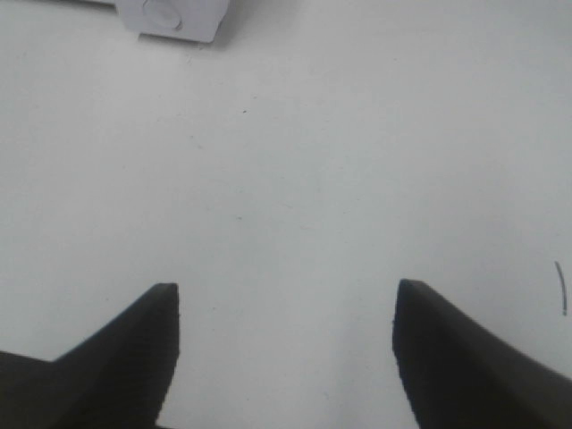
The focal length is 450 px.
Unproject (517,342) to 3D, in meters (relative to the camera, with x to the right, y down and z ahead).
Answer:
(0.176, 0.111, 0.345)

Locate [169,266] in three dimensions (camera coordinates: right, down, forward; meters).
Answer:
(-0.095, 0.056, 0.366)

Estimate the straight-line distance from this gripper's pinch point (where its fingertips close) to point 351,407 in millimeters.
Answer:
239

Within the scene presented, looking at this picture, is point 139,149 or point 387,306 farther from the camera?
point 139,149

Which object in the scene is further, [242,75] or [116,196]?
[242,75]

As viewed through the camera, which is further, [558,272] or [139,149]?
[139,149]

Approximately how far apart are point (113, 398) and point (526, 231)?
0.387 metres

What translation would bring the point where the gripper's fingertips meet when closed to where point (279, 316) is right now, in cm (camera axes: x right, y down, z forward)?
(-0.6, 6.2, 22.9)

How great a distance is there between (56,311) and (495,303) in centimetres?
34.3

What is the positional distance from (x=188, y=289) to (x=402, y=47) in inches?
12.99

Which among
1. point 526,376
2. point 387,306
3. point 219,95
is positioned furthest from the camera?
point 219,95

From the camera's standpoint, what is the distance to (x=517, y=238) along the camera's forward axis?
1.253 ft

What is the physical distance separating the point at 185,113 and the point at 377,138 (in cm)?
18.6

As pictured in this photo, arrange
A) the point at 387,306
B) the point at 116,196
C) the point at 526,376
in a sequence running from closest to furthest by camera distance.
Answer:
the point at 526,376, the point at 387,306, the point at 116,196

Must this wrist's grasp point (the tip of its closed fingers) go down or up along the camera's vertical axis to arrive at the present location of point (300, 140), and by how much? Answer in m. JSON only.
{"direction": "up", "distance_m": 0.085}

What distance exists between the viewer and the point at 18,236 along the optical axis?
14.78 inches

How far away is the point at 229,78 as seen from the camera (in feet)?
1.488

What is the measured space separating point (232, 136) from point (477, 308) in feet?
0.844

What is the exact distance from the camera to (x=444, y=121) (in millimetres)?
434

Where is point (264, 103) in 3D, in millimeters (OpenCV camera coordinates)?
(-22, -93, 440)

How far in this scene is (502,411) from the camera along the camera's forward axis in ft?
0.223

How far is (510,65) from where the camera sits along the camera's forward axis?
46.9 centimetres

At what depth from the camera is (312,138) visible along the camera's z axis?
0.423 m

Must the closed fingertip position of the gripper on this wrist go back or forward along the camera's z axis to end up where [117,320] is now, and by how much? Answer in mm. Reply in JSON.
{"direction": "back", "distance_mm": 25}

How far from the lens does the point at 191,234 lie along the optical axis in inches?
14.89

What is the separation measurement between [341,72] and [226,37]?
0.423 ft

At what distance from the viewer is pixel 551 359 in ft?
1.116
